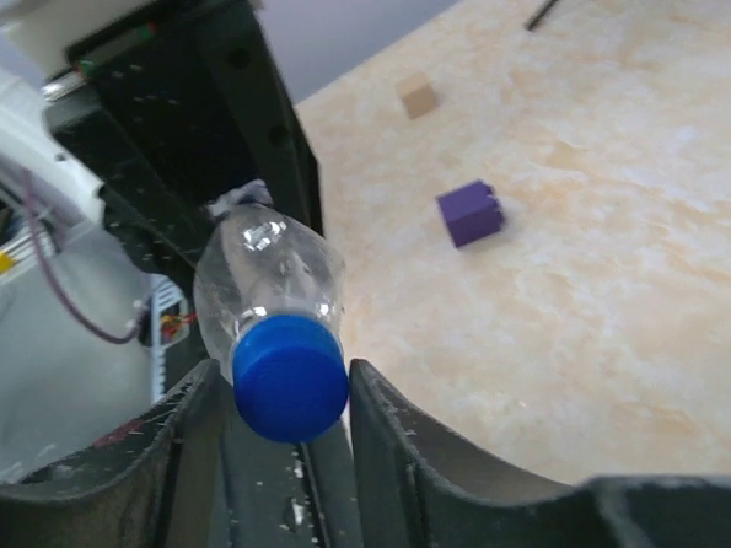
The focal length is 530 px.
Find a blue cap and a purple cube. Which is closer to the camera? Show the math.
Blue cap: at (286, 363), depth ≈ 12.9 cm
Purple cube: at (471, 214), depth ≈ 40.0 cm
Compare the depths: 12.9 < 40.0
Closer: blue cap
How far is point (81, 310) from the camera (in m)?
0.649
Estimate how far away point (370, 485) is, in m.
0.098
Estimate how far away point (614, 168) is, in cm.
39.6
